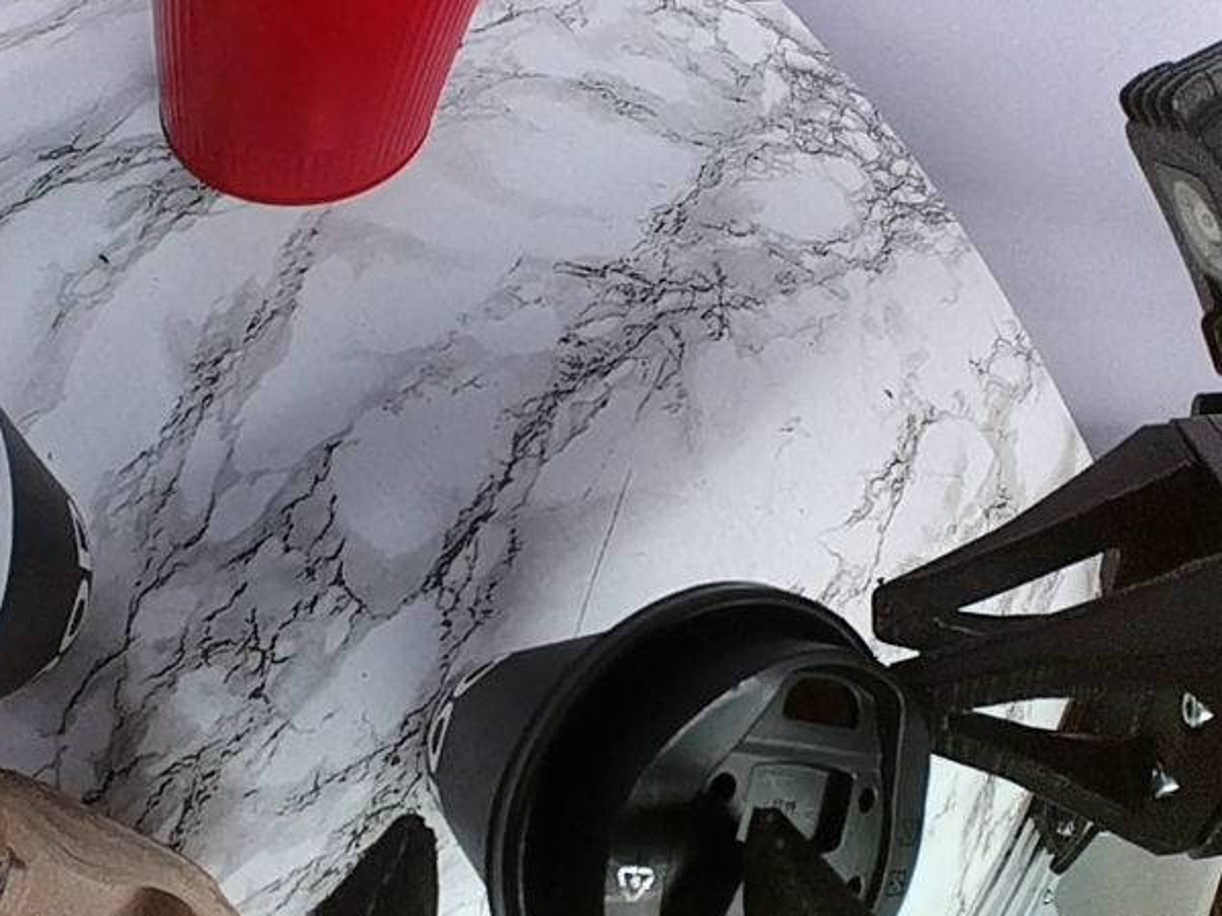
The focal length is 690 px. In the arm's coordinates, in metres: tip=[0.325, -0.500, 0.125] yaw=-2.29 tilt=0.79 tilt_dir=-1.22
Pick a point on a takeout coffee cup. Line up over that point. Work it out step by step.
Takeout coffee cup: at (13, 584)
Going straight down, the gripper lands at: (588, 845)
Offset right in the picture: about -0.091 m
Offset up in the picture: about 0.036 m
Picture right, in the arm's axes = (cos(yaw), sin(yaw)) = (cos(-2.29), sin(-2.29)) = (-0.659, -0.752)
Picture up, in the arm's axes = (-sin(yaw), cos(yaw)) = (0.752, -0.659)
Move = offset right * picture right + offset up * picture up = -0.091 * (-0.659, -0.752) + 0.036 * (0.752, -0.659) = (0.087, 0.045) m
New position = tip + move = (0.325, -0.500) + (0.087, 0.045) = (0.412, -0.455) m
Length of the move = sqrt(0.087^2 + 0.045^2) = 0.098 m
Lined up already (within 0.02 m)? 0.098 >= 0.02, so no
